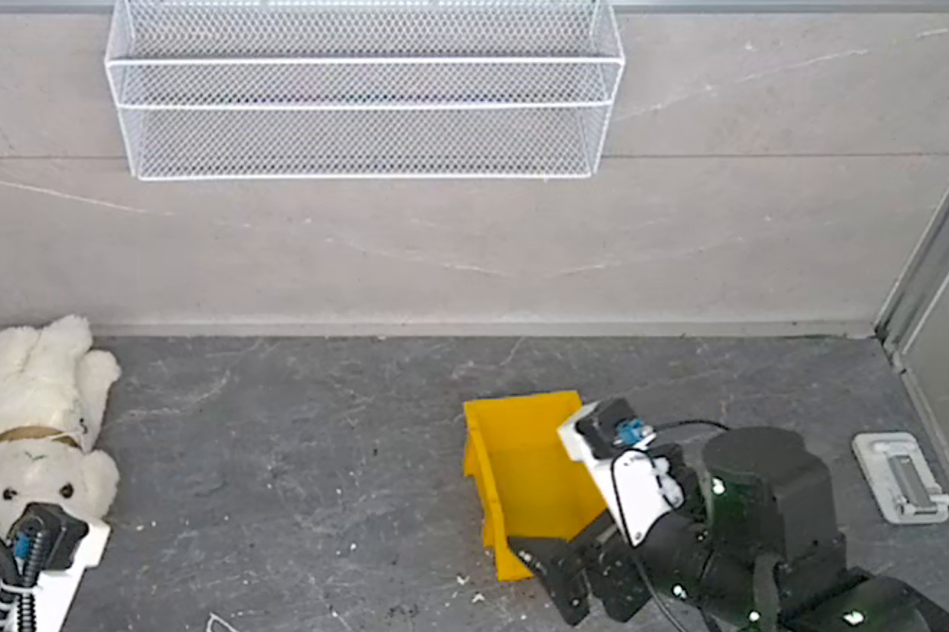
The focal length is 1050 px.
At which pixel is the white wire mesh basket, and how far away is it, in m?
(530, 110), 1.011 m
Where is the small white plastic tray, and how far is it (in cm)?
(893, 463), 109.9 cm
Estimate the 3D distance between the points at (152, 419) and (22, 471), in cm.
19.4
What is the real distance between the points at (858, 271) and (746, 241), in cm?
15.2
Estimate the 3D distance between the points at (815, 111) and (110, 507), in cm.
81.0
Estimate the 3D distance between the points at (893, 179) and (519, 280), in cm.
40.4
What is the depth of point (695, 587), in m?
0.67
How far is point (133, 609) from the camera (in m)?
1.01
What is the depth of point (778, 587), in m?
0.59
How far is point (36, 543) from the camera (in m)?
0.57
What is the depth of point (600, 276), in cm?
121.1
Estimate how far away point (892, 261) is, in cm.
121.3
